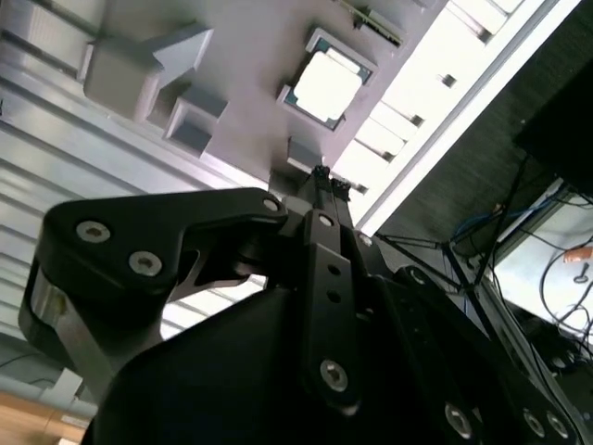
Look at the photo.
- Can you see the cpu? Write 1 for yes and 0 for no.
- 1
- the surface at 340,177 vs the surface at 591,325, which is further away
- the surface at 591,325
